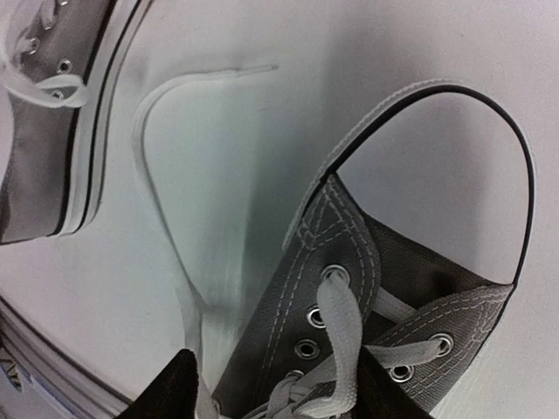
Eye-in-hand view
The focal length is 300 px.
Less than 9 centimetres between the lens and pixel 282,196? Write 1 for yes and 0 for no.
0

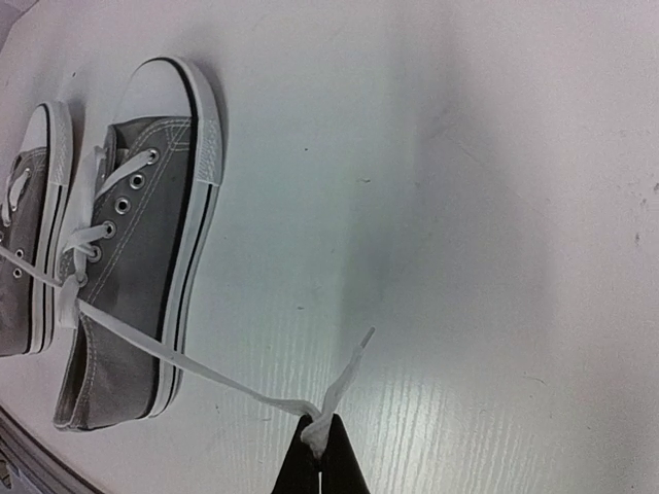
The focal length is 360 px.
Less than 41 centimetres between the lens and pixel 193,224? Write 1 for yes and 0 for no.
1

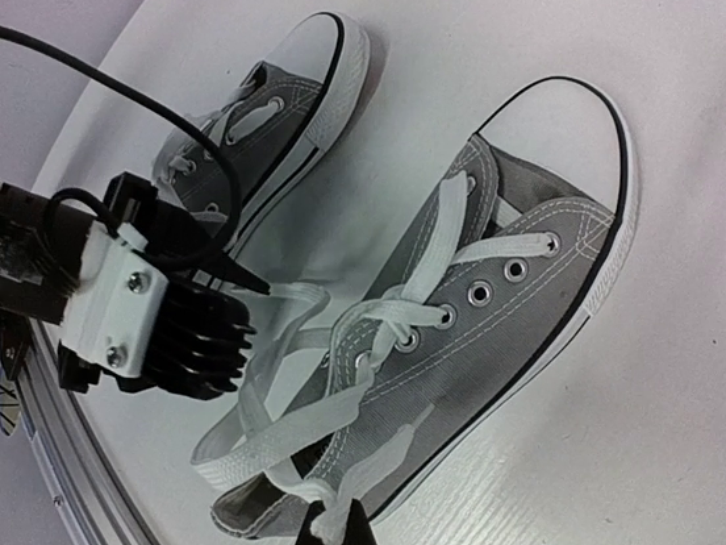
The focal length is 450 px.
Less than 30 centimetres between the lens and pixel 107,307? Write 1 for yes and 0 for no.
1

